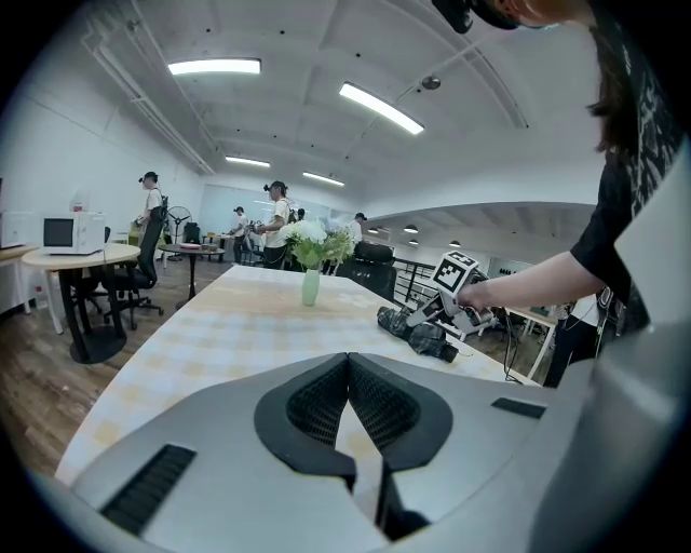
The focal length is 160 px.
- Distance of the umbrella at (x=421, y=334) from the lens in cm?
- Approximately 38.5 cm
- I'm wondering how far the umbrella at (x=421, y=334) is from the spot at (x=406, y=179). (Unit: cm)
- Approximately 521.0 cm
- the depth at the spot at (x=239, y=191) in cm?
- Approximately 495.2 cm
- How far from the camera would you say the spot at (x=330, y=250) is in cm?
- Approximately 51.5 cm
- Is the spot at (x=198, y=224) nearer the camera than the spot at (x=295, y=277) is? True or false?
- False
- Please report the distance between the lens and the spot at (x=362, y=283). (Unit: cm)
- Approximately 139.9 cm
